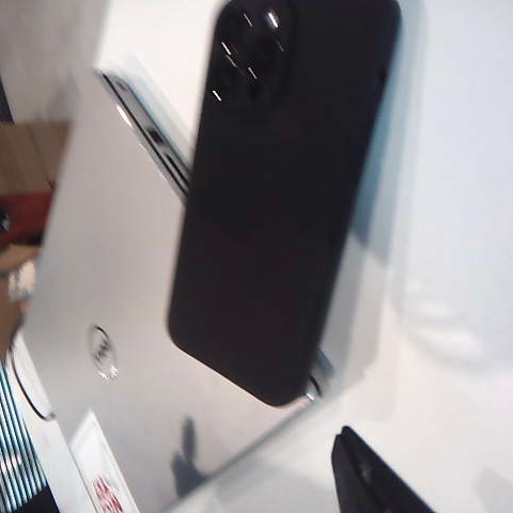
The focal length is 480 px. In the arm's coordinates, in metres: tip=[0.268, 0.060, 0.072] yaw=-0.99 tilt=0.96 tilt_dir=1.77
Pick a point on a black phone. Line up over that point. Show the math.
Black phone: pixel (298, 70)
Where the gripper would land: (459, 320)
Gap right in the image ≈ -0.063 m
Gap up in the image ≈ 0.083 m
Image right, in the arm's axes = (cos(yaw), sin(yaw)) = (cos(-0.99), sin(-0.99)) = (0.549, -0.836)
Image up, in the arm's axes = (-sin(yaw), cos(yaw)) = (0.836, 0.549)
Move = gap right × image right + gap up × image up = -0.063 × (0.549, -0.836) + 0.083 × (0.836, 0.549) = (0.035, 0.098) m
Goal = tip + move = (0.268, 0.060) + (0.035, 0.098) = (0.303, 0.158) m
Length of the move = √(0.035² + 0.098²) = 0.104 m
Lined up before moving (within 0.02 m)? 0.104 ≥ 0.02, so no
